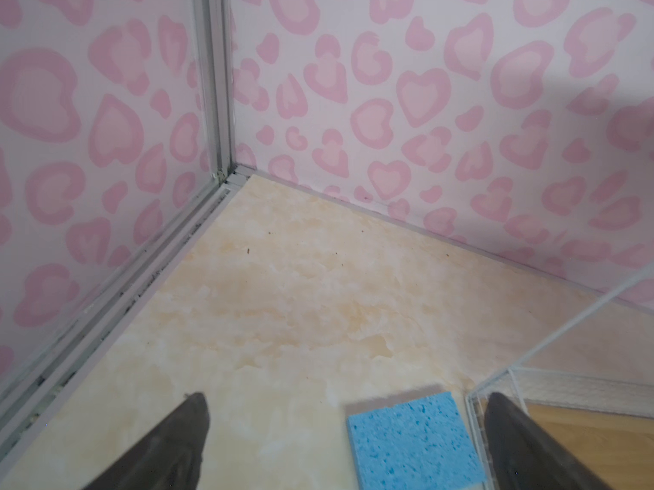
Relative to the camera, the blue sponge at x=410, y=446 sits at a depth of 10.6 in.
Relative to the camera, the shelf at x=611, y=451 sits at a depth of 11.5 in.
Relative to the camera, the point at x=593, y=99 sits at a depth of 13.5 in.
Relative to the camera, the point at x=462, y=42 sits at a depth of 13.7 in.
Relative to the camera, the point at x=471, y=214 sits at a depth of 19.2 in.
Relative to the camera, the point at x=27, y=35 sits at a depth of 9.4 in.
